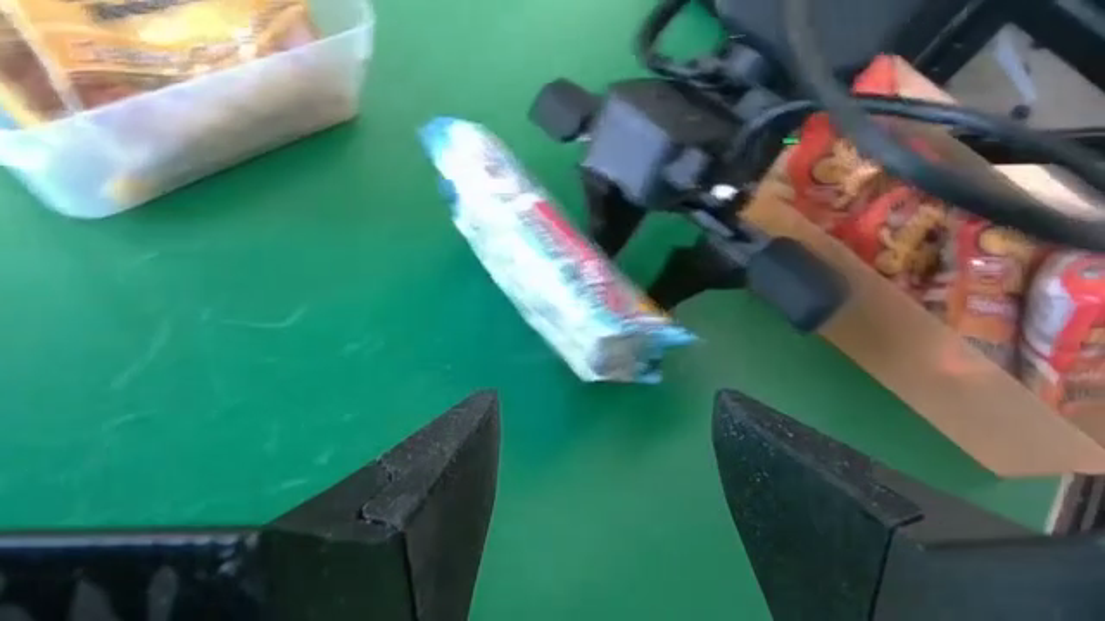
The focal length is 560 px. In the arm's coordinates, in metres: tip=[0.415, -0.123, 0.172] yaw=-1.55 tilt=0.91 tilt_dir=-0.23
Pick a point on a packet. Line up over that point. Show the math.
Packet: pixel (605, 326)
Spot straight below the gripper: (464, 540)
Error right in the image ≈ 0.035 m
Error up in the image ≈ 0.069 m
Image right, in the arm's axes = (cos(yaw), sin(yaw)) = (cos(-1.55), sin(-1.55)) = (0.021, -1.000)
Image up, in the arm's axes = (-sin(yaw), cos(yaw)) = (1.000, 0.021)
Move = error right × image right + error up × image up = 0.035 × (0.021, -1.000) + 0.069 × (1.000, 0.021) = (0.070, -0.034) m
New position = tip + move = (0.415, -0.123) + (0.070, -0.034) = (0.485, -0.157) m
Distance to move = √(0.070² + (-0.034)²) = 0.078 m
Lined up to begin with (within 0.02 m)? 0.078 ≥ 0.02, so no
